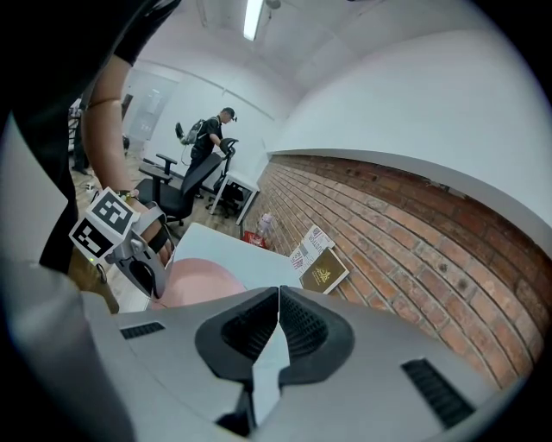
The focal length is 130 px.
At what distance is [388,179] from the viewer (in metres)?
0.500

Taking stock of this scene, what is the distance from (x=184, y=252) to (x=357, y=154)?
921mm

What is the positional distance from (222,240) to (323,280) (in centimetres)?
50.3

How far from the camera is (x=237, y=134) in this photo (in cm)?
255.6

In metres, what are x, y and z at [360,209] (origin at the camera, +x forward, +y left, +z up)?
(0.590, -0.417, 0.054)

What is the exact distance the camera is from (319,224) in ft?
2.602

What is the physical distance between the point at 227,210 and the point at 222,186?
22.90 inches

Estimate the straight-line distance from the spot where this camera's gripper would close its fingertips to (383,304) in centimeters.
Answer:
51.8

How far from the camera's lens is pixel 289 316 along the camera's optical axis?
3.37 inches

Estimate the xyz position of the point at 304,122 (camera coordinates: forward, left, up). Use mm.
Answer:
(1470, -357, 1297)

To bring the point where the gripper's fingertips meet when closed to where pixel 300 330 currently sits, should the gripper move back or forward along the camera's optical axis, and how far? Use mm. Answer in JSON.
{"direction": "back", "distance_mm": 34}

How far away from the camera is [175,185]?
7.415 ft

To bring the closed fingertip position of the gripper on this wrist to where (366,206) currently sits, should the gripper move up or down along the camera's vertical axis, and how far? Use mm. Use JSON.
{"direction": "up", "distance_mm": 118}

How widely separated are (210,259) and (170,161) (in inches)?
54.13

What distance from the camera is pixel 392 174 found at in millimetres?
488

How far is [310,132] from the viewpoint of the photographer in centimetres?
113.5

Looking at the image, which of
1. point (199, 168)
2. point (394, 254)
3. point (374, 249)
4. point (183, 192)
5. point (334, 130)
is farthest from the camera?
point (199, 168)

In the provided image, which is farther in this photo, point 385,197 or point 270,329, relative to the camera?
point 385,197

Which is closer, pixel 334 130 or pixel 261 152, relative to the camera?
pixel 334 130

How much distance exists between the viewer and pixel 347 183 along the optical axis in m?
0.729

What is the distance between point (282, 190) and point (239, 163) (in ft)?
6.180

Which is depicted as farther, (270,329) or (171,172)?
(171,172)

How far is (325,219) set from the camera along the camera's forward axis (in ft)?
2.518

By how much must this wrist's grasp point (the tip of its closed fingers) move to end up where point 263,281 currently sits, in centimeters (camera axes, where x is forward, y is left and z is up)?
(41.2, 5.0, -20.8)

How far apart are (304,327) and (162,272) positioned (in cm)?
23.7

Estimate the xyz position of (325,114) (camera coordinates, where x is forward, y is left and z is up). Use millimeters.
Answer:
(1034, -479, 1043)

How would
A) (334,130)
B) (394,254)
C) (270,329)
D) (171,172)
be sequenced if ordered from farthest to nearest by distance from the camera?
(171,172) > (334,130) > (394,254) > (270,329)
